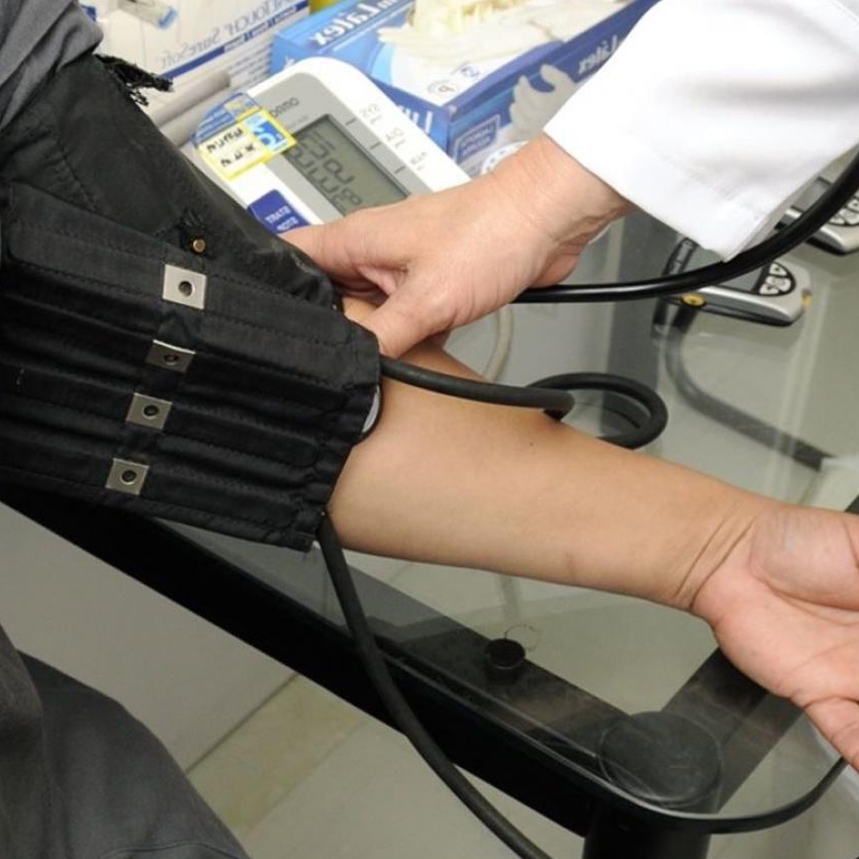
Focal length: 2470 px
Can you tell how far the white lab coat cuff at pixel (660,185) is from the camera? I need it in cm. 106.4 cm
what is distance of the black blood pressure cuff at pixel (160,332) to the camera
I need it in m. 1.015 m
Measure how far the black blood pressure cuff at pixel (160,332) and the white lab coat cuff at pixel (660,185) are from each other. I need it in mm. 228 mm
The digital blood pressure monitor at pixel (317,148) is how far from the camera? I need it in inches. 50.1 in
